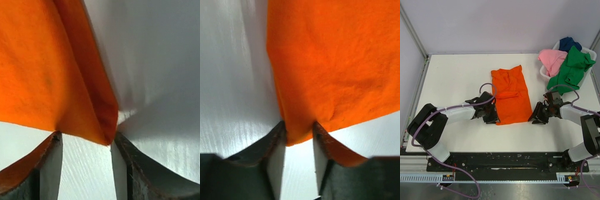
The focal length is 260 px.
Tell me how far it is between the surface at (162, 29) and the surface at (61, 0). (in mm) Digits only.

46

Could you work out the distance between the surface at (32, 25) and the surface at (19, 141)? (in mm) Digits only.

148

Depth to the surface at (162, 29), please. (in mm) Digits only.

98

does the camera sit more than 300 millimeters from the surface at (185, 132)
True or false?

False.

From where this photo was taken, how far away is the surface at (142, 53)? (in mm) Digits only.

108

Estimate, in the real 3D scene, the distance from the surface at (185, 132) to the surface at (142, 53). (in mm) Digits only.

43

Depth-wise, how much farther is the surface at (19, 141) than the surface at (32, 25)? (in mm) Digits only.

120

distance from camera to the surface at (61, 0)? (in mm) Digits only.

111

